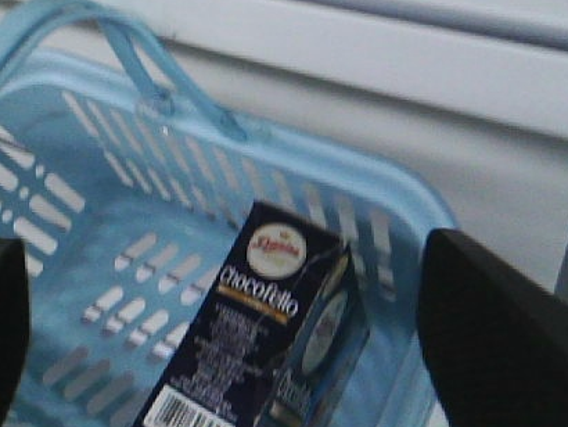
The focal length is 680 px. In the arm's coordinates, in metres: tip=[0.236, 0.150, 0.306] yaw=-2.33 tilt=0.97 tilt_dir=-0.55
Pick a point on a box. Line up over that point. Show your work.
Box: at (245, 393)
Spot straight below the gripper: (271, 346)
Offset right in the image ≈ -0.027 m
Offset up in the image ≈ 0.007 m, after correcting for the viewing angle (in raw pixels, the point is below the landing spot)
Image right, in the arm's axes = (cos(yaw), sin(yaw)) = (cos(-2.33), sin(-2.33)) = (-0.688, -0.725)
Image up, in the arm's axes = (-sin(yaw), cos(yaw)) = (0.725, -0.688)
Move = offset right × image right + offset up × image up = -0.027 × (-0.688, -0.725) + 0.007 × (0.725, -0.688) = (0.024, 0.015) m
Goal = tip + move = (0.236, 0.150) + (0.024, 0.015) = (0.260, 0.165) m
Distance to move = √(0.024² + 0.015²) = 0.028 m
Lined up already (within 0.02 m)? 0.028 ≥ 0.02, so no
